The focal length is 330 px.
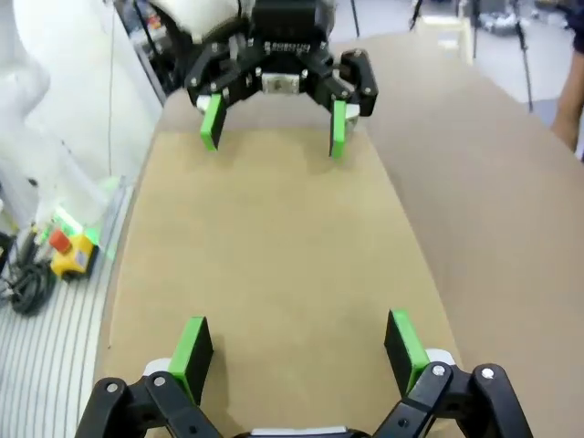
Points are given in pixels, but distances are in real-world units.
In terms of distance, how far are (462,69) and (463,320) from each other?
45.2 cm

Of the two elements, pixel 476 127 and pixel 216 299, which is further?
pixel 476 127

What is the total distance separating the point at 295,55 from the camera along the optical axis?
0.814ft

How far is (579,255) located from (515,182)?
4.33 inches

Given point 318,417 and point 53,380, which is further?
point 53,380

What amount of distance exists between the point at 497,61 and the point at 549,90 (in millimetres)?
557

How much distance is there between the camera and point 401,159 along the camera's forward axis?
0.363m

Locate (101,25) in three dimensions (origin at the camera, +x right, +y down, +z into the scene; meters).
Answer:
(-0.833, -0.865, 1.088)

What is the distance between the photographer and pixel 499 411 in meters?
0.077

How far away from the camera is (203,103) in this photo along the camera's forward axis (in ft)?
0.766

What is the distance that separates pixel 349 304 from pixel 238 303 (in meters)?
0.056

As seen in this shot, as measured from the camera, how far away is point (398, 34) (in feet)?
2.106

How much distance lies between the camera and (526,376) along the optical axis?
182 millimetres

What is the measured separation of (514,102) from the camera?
38.9 cm

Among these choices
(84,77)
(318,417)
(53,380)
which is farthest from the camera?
(84,77)

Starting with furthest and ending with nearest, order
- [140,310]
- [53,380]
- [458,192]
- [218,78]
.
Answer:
[53,380], [458,192], [218,78], [140,310]

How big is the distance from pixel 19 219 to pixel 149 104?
118.5 centimetres

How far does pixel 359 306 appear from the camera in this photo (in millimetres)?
159

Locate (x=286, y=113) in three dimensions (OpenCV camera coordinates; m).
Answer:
(-0.009, -0.169, 0.490)

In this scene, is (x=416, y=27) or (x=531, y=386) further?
(x=416, y=27)

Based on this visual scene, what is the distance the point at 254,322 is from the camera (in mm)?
156

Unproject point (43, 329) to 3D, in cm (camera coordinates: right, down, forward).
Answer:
(-49.2, 20.9, 49.7)

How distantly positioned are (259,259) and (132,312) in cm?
7.7
